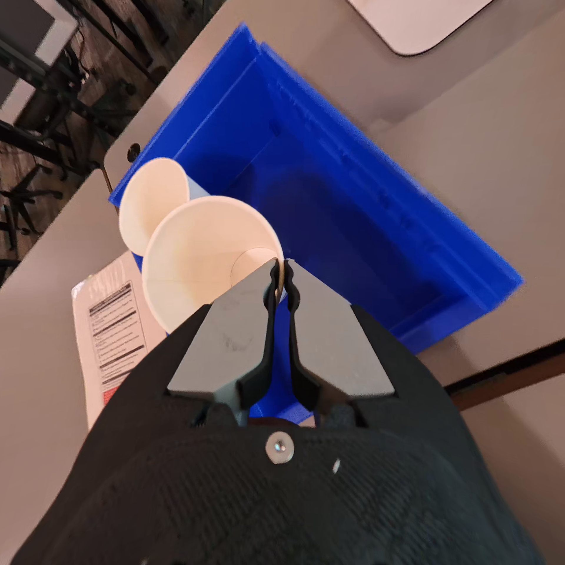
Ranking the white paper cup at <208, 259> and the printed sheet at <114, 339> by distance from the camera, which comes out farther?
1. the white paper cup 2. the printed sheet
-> 2
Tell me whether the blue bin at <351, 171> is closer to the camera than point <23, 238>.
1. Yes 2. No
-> 1
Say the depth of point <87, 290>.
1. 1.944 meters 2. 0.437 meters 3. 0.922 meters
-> 2
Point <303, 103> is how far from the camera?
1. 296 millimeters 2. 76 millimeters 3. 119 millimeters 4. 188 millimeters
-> 4
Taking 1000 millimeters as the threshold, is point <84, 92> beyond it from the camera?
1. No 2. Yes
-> 2
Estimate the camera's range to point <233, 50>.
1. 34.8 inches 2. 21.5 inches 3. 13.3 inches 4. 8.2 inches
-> 4
